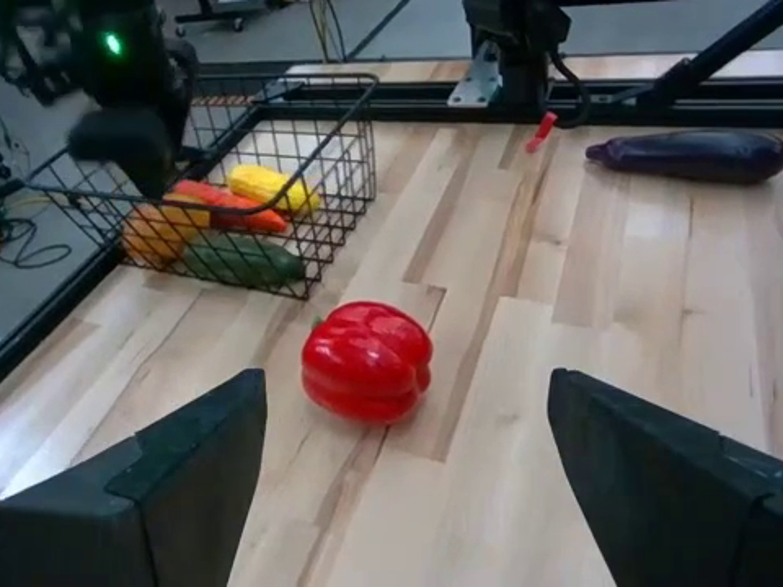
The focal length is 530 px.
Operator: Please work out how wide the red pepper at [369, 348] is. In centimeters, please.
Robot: about 8.3 cm
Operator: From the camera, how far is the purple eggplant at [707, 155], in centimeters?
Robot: about 47.0 cm
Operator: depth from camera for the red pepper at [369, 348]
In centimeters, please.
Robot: about 33.5 cm
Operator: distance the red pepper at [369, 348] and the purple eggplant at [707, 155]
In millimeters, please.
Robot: about 370 mm
